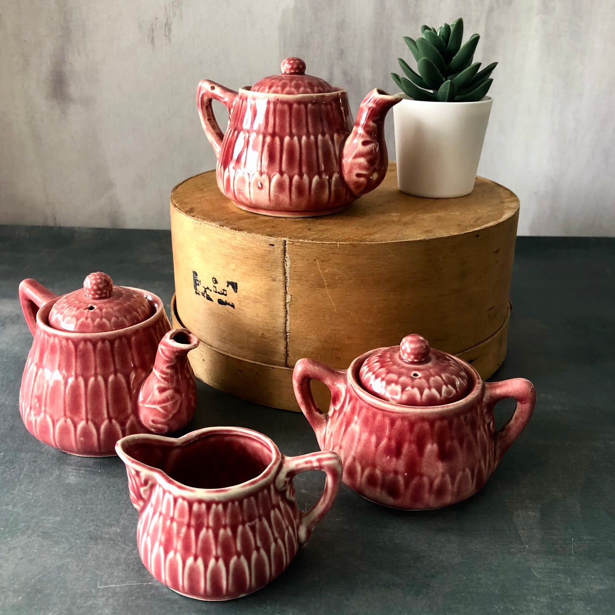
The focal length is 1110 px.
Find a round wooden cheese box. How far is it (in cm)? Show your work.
Position in the image: (338, 281)
Edge pixels: (173, 298), (510, 266)
Span in the image = √((510 - 173)² + (298 - 266)²) = 339 px
Real span ≈ 27.8 cm
Distance = focal length · real span / span in the image = 1110 · 27.8 / 339 = 91.0 cm
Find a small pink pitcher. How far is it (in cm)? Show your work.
Position in the image: (221, 508)
Edge pixels: (132, 502), (326, 511)
Span in the image = √((326 - 132)² + (511 - 502)²) = 194 px
Real span ≈ 12.4 cm
Distance = focal length · real span / span in the image = 1110 · 12.4 / 194 = 70.9 cm
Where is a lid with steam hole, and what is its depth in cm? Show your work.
Position in the image: (99, 307)
Edge pixels: (49, 312), (149, 302)
Span in the image = √((149 - 49)² + (312 - 302)²) = 100 px
Real span ≈ 7.6 cm
Distance = focal length · real span / span in the image = 1110 · 7.6 / 100 = 84.4 cm
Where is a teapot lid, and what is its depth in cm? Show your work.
Position in the image: (414, 374)
Edge pixels: (361, 368), (467, 381)
Span in the image = √((467 - 361)² + (381 - 368)²) = 107 px
Real span ≈ 7.5 cm
Distance = focal length · real span / span in the image = 1110 · 7.5 / 107 = 77.8 cm
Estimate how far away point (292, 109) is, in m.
0.883
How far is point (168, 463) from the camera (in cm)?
74.7
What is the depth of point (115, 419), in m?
0.830
